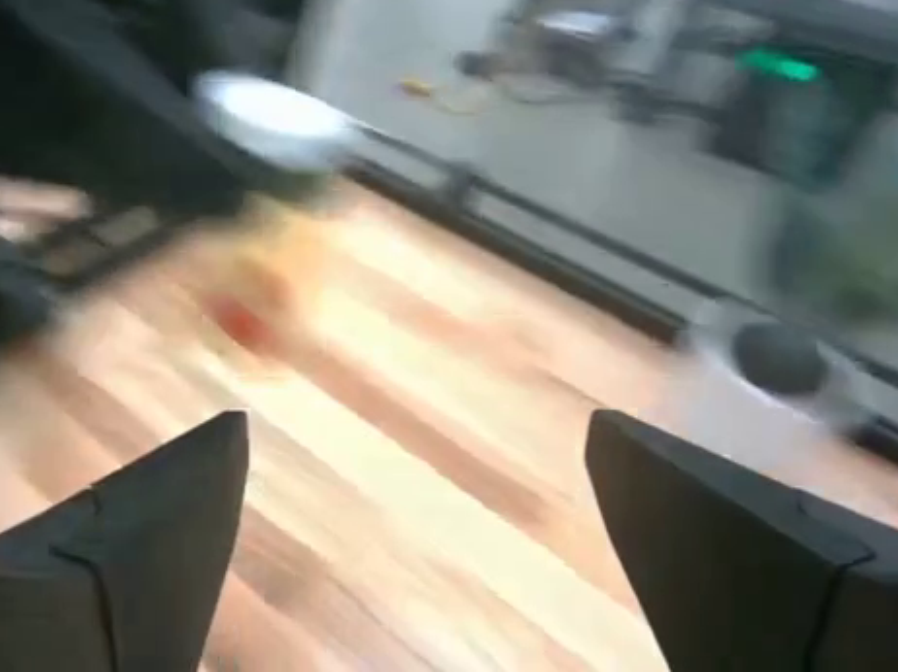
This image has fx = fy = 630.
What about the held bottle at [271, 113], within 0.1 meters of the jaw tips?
Yes.

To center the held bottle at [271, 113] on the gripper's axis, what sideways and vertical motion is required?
Left 0.030 meters and up 0.051 meters.

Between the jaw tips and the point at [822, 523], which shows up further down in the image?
The point at [822, 523].

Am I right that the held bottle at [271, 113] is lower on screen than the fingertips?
No.

